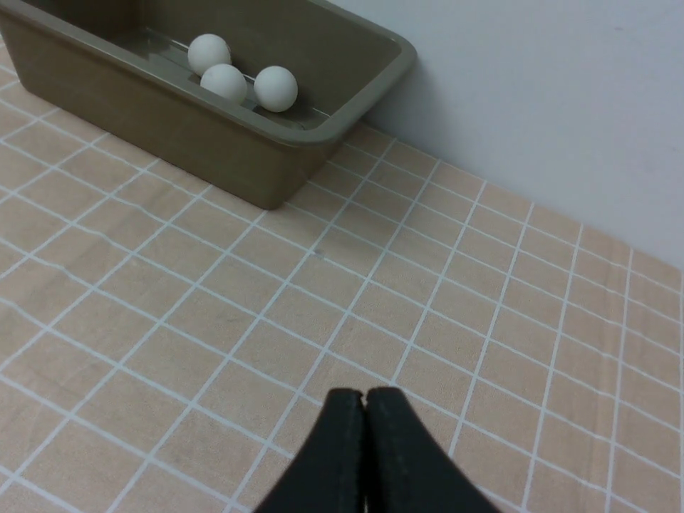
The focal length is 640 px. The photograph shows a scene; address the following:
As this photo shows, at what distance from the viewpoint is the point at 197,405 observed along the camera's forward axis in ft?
1.195

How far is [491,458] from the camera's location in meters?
0.385

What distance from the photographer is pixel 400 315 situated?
0.454 m

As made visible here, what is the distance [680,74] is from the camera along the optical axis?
0.498 m

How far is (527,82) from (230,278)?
1.003 ft

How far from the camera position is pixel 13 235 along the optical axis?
0.423 meters

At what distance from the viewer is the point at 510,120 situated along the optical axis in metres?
0.576

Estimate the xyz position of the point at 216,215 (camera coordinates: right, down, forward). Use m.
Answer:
(-0.093, -0.031, 0.484)

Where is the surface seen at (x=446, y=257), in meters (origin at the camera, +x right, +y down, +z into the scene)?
(0.083, 0.001, 0.514)

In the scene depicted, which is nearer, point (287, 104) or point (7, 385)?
point (7, 385)

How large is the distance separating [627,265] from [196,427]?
1.319 ft

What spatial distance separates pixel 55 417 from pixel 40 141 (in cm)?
24.7

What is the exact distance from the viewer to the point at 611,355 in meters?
0.477

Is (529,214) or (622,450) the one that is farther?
(529,214)

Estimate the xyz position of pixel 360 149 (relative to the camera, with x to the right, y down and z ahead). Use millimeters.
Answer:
(17, -99, 600)

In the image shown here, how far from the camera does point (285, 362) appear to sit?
1.312 ft

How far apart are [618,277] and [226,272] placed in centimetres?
33.2

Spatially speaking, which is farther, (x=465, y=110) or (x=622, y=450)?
(x=465, y=110)

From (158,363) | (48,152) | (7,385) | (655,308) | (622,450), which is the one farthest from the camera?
(655,308)

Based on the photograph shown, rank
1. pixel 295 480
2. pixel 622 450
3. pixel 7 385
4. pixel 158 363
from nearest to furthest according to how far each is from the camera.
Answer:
1. pixel 295 480
2. pixel 7 385
3. pixel 158 363
4. pixel 622 450

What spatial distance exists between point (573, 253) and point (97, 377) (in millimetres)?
398

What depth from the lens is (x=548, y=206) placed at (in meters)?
0.606

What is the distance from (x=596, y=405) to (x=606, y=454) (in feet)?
0.124
